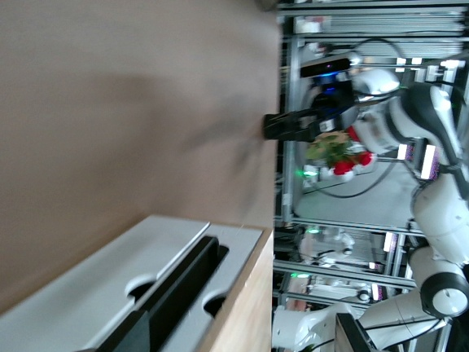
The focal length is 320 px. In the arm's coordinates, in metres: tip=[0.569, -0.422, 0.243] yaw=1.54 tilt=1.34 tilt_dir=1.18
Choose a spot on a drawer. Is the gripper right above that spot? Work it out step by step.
Drawer: at (240, 244)
Spot straight below the gripper: left of the image
Gap right in the image ≈ 0.208 m
Gap up in the image ≈ -0.097 m
Image right, in the arm's axes = (cos(yaw), sin(yaw)) = (cos(1.54), sin(1.54)) = (0.031, 1.000)
Image up, in the arm's axes = (-sin(yaw), cos(yaw)) = (-1.000, 0.031)
Move = gap right × image right + gap up × image up = 0.208 × (0.031, 1.000) + (-0.097) × (-1.000, 0.031) = (0.103, 0.205) m
Goal = tip + move = (0.569, -0.422) + (0.103, 0.205) = (0.672, -0.217) m
Distance to move = √(0.103² + 0.205²) = 0.229 m
Lined up (within 0.02 m)? 0.229 ≥ 0.02, so no
